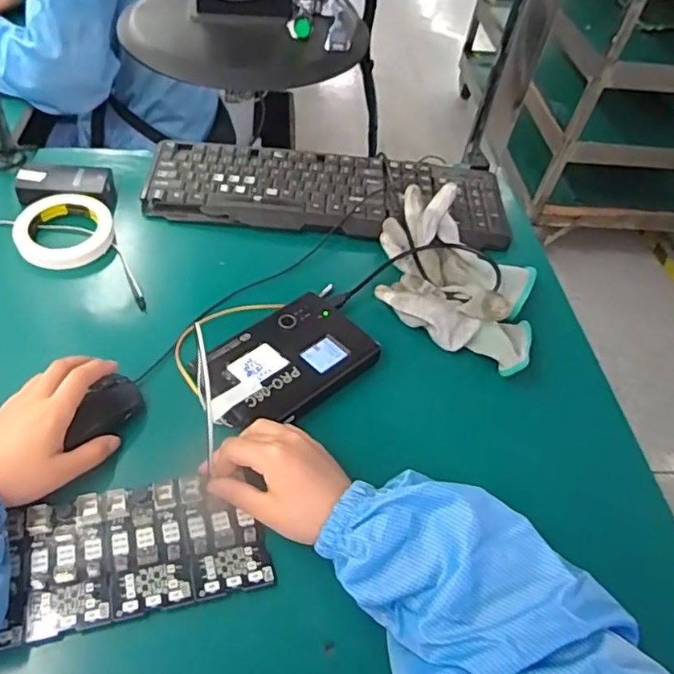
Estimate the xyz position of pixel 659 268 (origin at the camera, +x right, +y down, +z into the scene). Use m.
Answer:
(1.030, -0.213, 2.014)

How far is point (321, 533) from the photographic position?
0.39 meters

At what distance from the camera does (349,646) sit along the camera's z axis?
39.1cm

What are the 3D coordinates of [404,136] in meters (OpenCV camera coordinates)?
(0.245, -0.756, 2.282)

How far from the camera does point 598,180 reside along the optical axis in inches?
71.57

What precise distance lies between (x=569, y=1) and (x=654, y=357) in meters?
1.19

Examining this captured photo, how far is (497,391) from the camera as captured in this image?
597mm

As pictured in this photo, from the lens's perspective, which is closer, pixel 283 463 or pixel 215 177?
pixel 283 463

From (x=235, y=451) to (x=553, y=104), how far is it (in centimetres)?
169.4

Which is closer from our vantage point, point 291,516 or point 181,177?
point 291,516

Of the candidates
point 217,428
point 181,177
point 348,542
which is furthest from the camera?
point 181,177

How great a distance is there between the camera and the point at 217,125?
1.22 m

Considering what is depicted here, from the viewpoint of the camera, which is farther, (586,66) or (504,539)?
(586,66)

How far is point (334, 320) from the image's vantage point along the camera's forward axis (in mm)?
568

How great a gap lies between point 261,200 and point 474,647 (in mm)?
517

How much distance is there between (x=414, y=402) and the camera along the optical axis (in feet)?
2.01

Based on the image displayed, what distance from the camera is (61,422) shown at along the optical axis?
0.41 metres

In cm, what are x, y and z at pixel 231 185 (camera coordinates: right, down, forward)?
(-12.9, -18.1, 69.8)

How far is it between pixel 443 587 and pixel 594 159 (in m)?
1.66

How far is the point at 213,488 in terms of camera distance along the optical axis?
1.386 ft

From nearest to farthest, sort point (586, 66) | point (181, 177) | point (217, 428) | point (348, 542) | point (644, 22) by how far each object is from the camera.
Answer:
point (348, 542), point (217, 428), point (181, 177), point (586, 66), point (644, 22)

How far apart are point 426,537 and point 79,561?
0.25 meters

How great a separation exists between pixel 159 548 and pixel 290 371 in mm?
186
